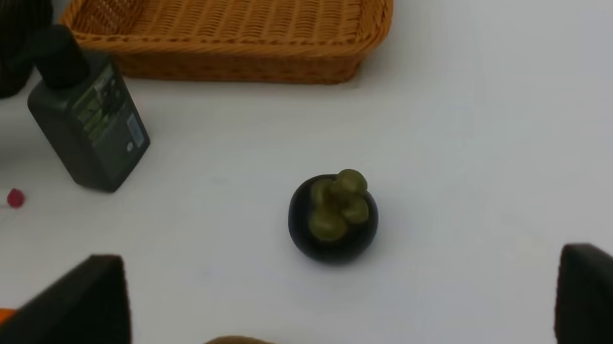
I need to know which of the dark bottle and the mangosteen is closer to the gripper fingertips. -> the mangosteen
